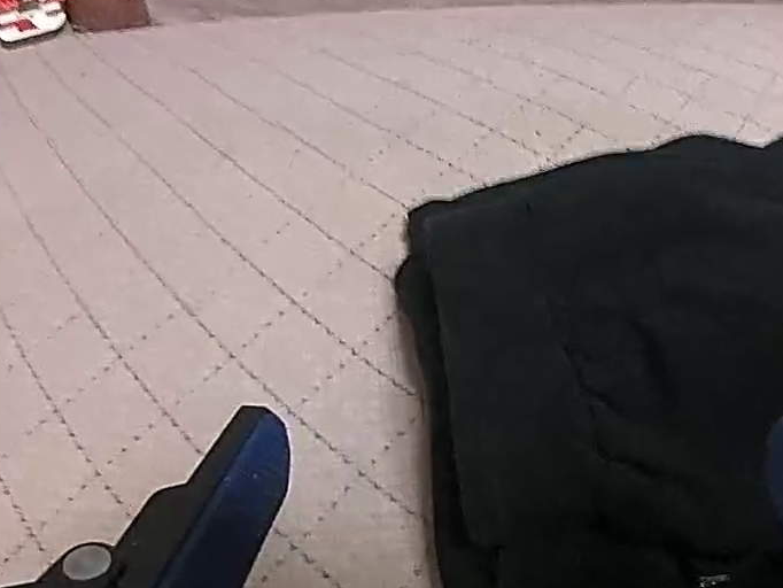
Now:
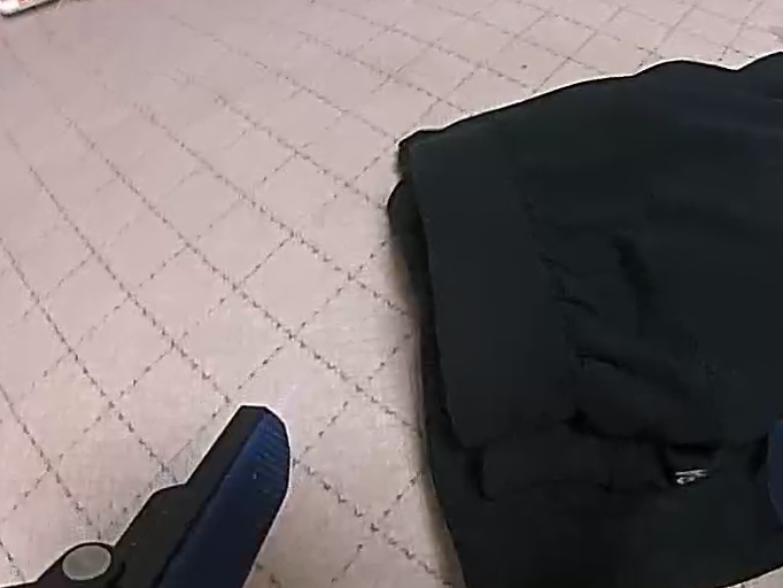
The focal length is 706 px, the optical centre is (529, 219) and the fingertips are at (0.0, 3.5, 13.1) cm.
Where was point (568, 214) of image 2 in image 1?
[588, 300]
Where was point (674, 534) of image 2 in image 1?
out of view
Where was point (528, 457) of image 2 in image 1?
[544, 558]
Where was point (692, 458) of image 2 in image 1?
[715, 566]
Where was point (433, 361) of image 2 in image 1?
[444, 447]
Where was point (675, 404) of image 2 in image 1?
[699, 510]
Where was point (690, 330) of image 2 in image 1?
[713, 427]
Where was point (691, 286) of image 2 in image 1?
[716, 381]
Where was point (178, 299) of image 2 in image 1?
[171, 364]
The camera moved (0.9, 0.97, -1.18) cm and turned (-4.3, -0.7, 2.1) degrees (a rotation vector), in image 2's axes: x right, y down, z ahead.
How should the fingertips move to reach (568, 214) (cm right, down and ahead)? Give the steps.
Match in image 1: (588, 300)
Lens distortion: small
Corrected for the turn = (588, 300) rotated by (4.3, 0.7, -2.1) degrees = (598, 244)
Disparity in x = 598 − 568 = 30 px
Pixels from centre = 598 − 529 = 69 px
Depth = (focal length × move right − pixels from centre × move ahead) / disparity = (706 × 0.9 − 69 × (-1.18)) / 30 = (635.4 − (-81.42)) / 30 = 716.82 / 30 = 23.9 cm
Right of the camera = (x − centre x) × depth / focal length = (568 − 529) × 23.9 / 706 = 1.3 cm
Down from the camera = (y − centre y) × depth / focal length = (214 − 219) × 23.9 / 706 = -0.2 cm
From the fingertips = (right, down, depth) − fingertips = (1.3, -0.2, 23.9) − (0.0, 3.5, 13.1) = (1.3, -3.7, 10.8) cm
Would the fingertips close on that exact spot? no
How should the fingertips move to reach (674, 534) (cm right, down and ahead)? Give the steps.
Match in image 1: out of view, so can't triangulate
Depth by eye ≈ 18.0 cm
Right of the camera ≈ 4.1 cm
Down from the camera ≈ 8.8 cm
From the fingertips = (right, down, depth) − fingertips = (4.1, 8.8, 18.0) − (0.0, 3.5, 13.1) = (4.1, 5.3, 4.9) cm
Would the fingertips close on that exact spot? no
